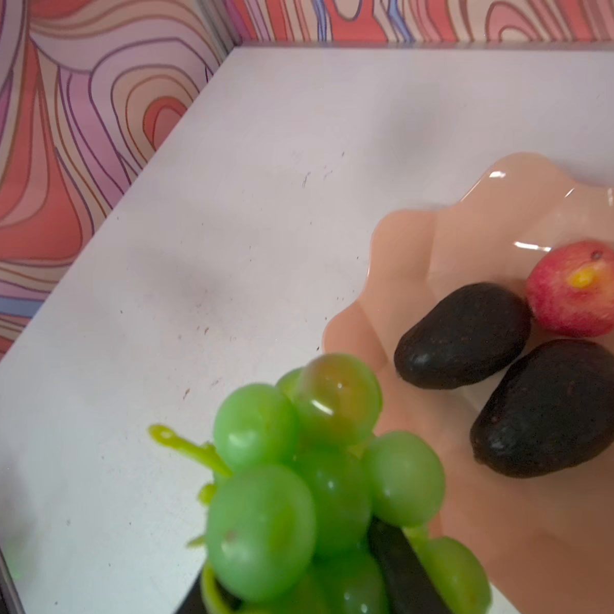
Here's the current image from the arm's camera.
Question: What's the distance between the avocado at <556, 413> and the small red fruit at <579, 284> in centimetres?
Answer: roughly 7.5 cm

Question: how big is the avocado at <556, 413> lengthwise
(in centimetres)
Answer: Around 8.6 cm long.

